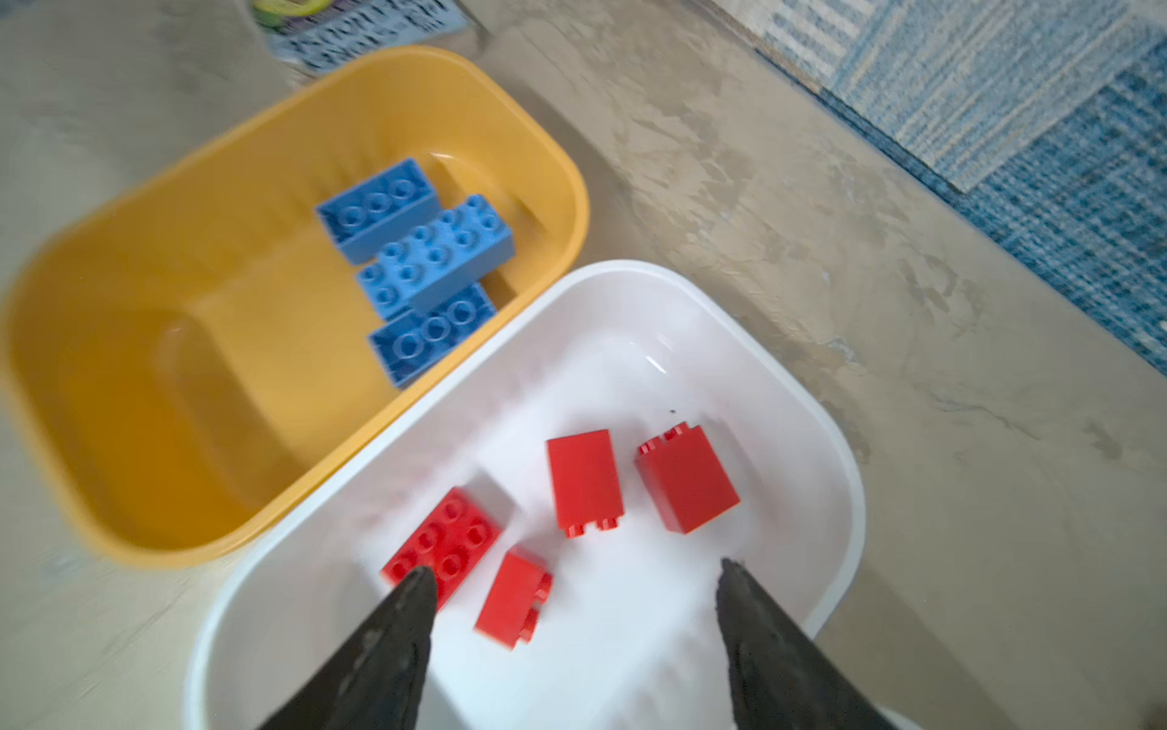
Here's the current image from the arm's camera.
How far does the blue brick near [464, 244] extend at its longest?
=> At full length, the blue brick near [464, 244] measures close to 8.3 cm.
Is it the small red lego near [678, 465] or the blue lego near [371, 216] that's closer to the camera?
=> From the camera's viewpoint, the closer of the small red lego near [678, 465] and the blue lego near [371, 216] is the small red lego.
